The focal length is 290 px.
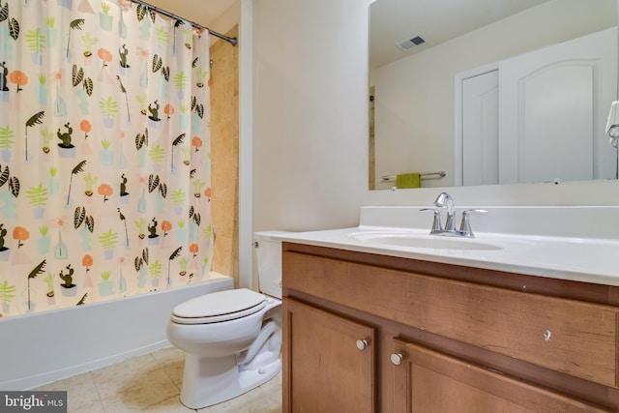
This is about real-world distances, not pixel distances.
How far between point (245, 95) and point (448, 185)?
1.53 m

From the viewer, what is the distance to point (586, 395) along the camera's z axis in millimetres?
449

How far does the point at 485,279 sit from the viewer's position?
1.81 ft

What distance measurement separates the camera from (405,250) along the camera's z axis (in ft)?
2.20

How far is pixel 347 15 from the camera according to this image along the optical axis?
1.46m

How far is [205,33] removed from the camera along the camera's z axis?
6.55 feet

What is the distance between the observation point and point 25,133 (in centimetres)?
139

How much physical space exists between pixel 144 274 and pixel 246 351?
805 millimetres

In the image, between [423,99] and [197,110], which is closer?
[423,99]

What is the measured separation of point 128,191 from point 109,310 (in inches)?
26.3

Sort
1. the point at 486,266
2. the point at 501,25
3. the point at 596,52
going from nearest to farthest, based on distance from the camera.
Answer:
the point at 486,266 < the point at 596,52 < the point at 501,25

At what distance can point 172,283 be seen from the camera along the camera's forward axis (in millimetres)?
1854

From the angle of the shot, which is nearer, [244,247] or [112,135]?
[112,135]

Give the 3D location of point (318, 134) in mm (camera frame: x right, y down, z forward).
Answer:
(51, -397, 1601)

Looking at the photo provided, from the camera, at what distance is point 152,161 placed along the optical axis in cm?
177

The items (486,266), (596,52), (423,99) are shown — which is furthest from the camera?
(423,99)

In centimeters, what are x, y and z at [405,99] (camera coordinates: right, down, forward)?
(43, -48, 128)

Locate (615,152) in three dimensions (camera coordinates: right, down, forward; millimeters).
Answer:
(884, -156, 833)

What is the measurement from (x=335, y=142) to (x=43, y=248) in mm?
1561

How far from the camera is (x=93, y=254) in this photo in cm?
157

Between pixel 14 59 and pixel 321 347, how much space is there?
1895 mm

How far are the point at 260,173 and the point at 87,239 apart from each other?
1045 millimetres

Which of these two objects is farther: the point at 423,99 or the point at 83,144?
the point at 83,144
